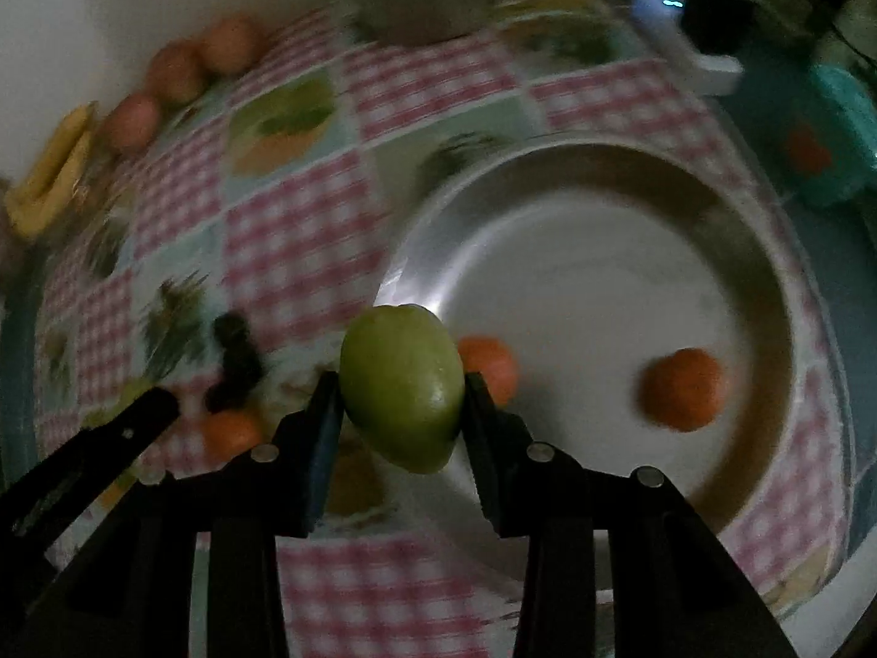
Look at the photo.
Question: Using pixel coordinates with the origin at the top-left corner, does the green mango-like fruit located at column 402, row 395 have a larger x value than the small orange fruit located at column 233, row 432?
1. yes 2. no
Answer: 1

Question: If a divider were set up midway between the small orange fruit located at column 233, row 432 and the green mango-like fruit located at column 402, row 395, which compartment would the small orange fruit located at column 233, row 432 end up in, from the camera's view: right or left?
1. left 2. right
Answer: 1

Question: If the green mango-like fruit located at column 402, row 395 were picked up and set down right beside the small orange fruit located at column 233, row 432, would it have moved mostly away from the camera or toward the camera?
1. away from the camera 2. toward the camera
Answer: 1

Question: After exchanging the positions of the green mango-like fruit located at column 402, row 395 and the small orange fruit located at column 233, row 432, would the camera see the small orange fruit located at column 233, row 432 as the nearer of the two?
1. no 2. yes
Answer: 2

